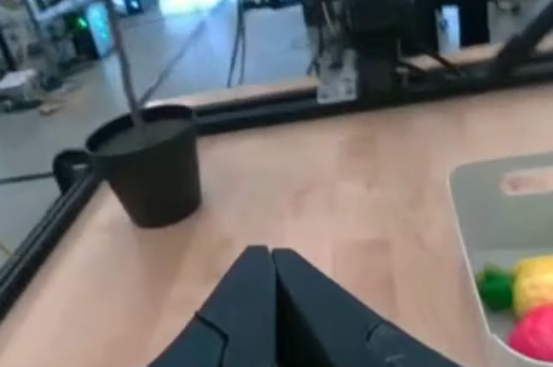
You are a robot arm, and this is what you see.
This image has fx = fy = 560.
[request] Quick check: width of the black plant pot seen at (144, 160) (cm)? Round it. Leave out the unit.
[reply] 9
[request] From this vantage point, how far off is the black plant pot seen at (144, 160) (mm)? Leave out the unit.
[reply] 536
